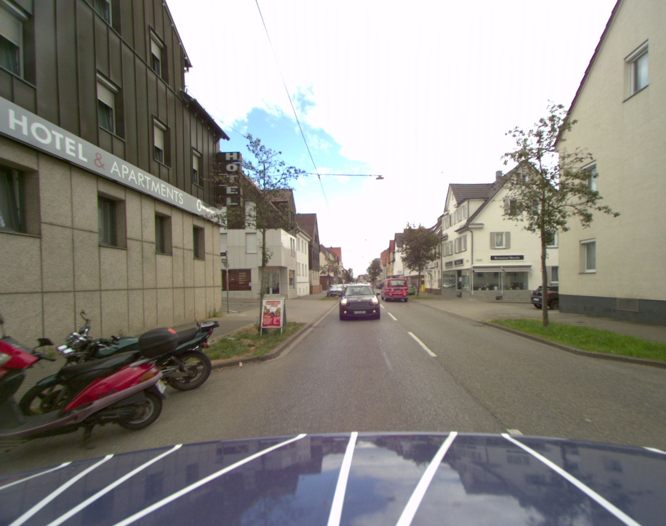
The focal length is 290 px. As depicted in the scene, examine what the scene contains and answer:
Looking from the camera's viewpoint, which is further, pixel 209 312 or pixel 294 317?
pixel 294 317

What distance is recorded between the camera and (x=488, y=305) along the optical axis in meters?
16.6

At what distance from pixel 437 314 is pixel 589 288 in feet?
19.9

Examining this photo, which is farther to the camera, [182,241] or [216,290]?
[216,290]

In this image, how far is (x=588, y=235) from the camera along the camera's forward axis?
1106 cm

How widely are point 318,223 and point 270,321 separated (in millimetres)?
39168

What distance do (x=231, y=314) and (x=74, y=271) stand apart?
9.56 meters

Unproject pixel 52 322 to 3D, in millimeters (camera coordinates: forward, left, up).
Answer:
(6538, 5809, -1264)

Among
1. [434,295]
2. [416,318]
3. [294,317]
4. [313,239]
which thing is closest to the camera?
[416,318]

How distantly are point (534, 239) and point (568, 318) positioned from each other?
1572 cm

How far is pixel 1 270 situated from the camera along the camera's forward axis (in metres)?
5.76

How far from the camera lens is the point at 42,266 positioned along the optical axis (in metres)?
6.45

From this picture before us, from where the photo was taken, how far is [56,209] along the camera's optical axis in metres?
6.85

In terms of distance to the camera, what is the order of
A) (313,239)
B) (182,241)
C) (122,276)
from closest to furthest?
(122,276) < (182,241) < (313,239)

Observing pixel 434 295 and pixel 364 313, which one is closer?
pixel 364 313

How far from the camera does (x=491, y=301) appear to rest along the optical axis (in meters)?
20.3

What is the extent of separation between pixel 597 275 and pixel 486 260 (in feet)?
44.2

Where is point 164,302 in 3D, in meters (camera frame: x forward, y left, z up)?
(10.07, 5.49, -1.32)

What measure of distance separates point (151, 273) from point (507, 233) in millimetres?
24830

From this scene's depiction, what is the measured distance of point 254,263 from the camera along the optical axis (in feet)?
83.8

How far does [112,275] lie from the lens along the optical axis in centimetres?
810

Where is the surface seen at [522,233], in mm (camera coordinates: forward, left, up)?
(23524, -15871, 2457)

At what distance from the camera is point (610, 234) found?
10.0 m
